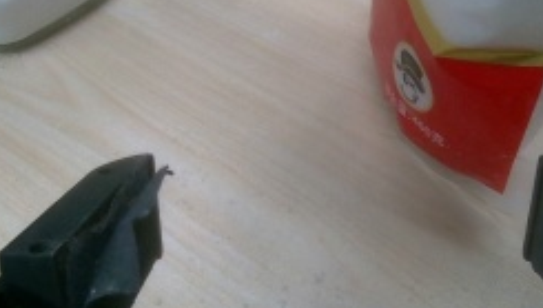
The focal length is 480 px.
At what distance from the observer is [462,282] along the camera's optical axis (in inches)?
5.84

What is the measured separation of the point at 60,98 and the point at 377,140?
5.11 inches

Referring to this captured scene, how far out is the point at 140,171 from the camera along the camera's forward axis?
0.294ft

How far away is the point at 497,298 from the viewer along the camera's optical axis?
0.14m

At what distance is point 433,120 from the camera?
0.15m

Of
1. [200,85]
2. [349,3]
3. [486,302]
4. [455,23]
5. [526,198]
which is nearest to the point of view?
[455,23]

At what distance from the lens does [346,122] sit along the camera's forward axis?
0.19 metres

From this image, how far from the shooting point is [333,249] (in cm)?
15.7

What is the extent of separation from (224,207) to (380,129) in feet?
0.22

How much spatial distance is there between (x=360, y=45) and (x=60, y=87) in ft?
0.43

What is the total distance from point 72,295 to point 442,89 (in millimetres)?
111

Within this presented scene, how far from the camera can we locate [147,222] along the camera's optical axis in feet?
0.27

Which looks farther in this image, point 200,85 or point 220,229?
point 200,85

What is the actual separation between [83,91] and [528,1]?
168mm

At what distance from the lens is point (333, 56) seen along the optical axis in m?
0.21

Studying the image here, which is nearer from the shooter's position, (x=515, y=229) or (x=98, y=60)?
(x=515, y=229)

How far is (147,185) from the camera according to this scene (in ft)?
0.30

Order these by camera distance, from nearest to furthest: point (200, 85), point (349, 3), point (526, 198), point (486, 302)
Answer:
1. point (486, 302)
2. point (526, 198)
3. point (200, 85)
4. point (349, 3)

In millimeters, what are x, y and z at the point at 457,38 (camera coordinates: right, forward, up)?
(49, 122, 30)

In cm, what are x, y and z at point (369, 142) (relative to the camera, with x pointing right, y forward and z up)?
(3.7, 18.2, 0.4)

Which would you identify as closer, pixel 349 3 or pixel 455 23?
pixel 455 23

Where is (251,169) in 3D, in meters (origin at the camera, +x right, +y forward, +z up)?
(-0.007, 0.177, -0.006)
